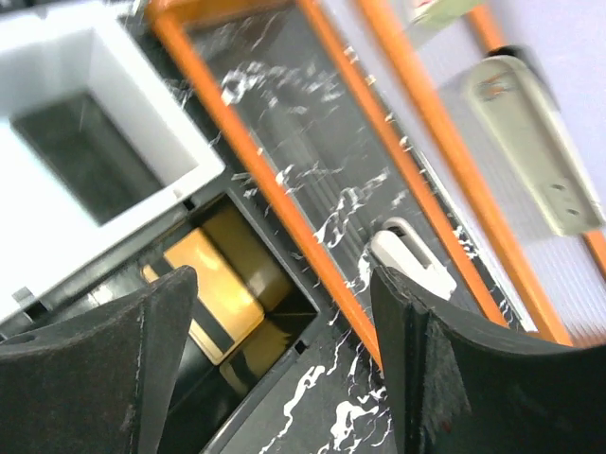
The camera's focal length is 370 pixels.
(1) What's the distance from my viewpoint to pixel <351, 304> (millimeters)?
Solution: approximately 331 millimeters
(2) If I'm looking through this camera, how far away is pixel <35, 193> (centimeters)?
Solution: approximately 24.0 centimeters
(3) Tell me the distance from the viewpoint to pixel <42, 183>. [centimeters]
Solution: approximately 24.3 centimeters
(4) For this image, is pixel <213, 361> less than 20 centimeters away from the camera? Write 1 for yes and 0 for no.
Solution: 0
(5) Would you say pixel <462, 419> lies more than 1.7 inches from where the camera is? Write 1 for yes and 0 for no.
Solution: 1
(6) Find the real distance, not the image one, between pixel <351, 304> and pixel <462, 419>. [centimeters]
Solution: approximately 26.3 centimeters
